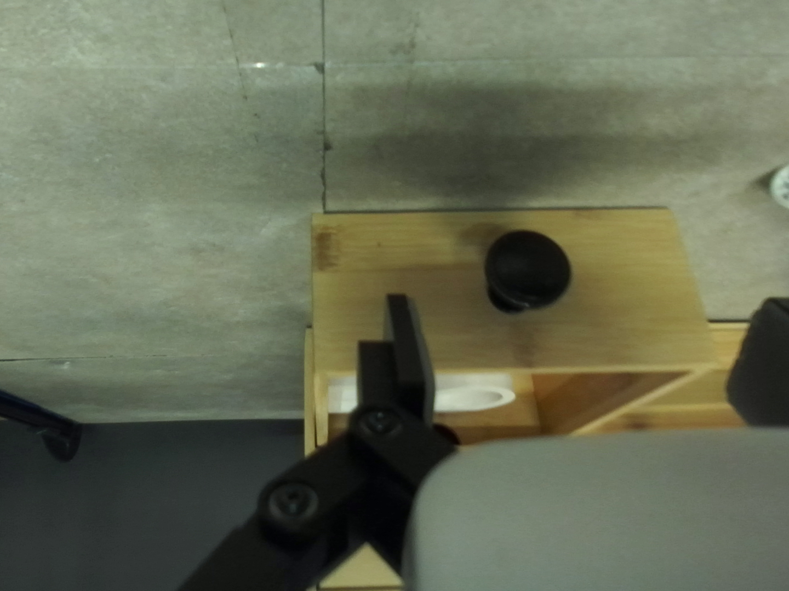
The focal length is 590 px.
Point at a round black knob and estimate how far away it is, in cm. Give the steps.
Position in the image: (529, 268)
Edges: (485, 277), (569, 262)
Span in pixels = √((569 - 485)² + (277 - 262)²) = 85 px
Actual span ≈ 3.0 cm
Depth = focal length × actual span / span in pixels = 590 × 3.0 / 85 = 20.8 cm
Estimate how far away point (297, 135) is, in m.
0.198
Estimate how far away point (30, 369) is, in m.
0.481
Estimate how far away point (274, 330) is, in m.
0.397
